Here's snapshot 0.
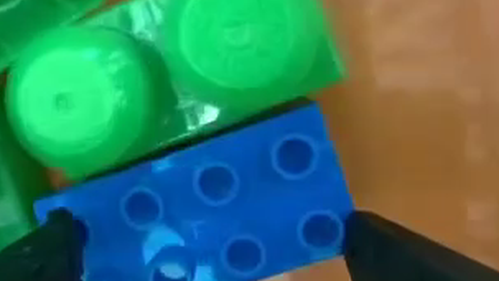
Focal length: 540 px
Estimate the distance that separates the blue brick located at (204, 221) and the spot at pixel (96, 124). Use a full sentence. The 3D distance between the blue brick located at (204, 221) and the spot at pixel (96, 124) comes to 2.8 cm.
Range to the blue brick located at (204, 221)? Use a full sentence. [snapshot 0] Along the camera's viewing axis, the blue brick located at (204, 221) is 10.0 cm out.
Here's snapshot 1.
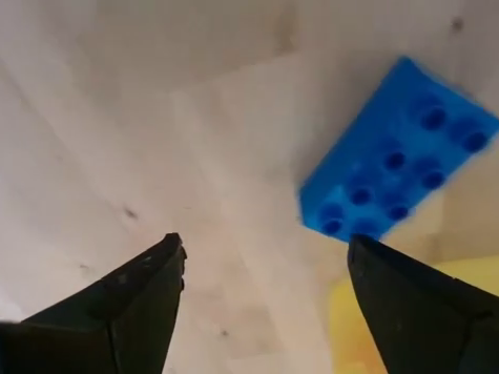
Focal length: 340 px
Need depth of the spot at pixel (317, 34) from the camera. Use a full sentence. The image puts the spot at pixel (317, 34) at a depth of 10.2 cm.
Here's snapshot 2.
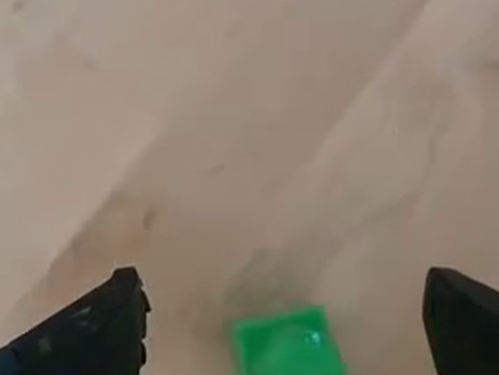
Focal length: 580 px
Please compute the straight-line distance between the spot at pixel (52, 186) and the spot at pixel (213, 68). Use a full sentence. The distance separating the spot at pixel (52, 186) and the spot at pixel (213, 68) is roughly 6.9 cm.
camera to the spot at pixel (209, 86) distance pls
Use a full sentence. The camera is separated from the spot at pixel (209, 86) by 20.4 cm.
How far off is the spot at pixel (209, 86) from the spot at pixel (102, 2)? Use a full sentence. The direct distance between the spot at pixel (102, 2) and the spot at pixel (209, 86) works out to 4.7 cm.
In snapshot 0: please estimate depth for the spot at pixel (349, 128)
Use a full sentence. The spot at pixel (349, 128) lies at roughly 11.9 cm from the camera.
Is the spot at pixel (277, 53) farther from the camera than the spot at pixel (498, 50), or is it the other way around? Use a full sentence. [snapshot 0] Given the spot at pixel (277, 53) and the spot at pixel (498, 50), the farther one from the lens is the spot at pixel (498, 50).
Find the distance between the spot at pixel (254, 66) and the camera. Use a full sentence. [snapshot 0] The estimated depth of the spot at pixel (254, 66) from the camera is 8.6 cm.
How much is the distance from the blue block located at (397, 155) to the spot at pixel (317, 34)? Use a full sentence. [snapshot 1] Taking depth into account, the blue block located at (397, 155) and the spot at pixel (317, 34) are 4.4 cm apart.
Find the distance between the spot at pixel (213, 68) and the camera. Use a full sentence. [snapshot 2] In camera coordinates, the spot at pixel (213, 68) has a depth of 20.5 cm.
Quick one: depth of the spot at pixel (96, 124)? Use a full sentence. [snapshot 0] The depth of the spot at pixel (96, 124) is 8.6 cm.
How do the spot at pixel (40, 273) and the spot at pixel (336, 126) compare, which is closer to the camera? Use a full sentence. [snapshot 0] Checking the spot at pixel (40, 273) against the spot at pixel (336, 126), the one with less depth is the spot at pixel (40, 273).
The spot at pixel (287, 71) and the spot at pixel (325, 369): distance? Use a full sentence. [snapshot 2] A string stretched from the spot at pixel (287, 71) to the spot at pixel (325, 369) would measure 10.3 cm.
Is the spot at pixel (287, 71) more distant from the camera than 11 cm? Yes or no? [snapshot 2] yes
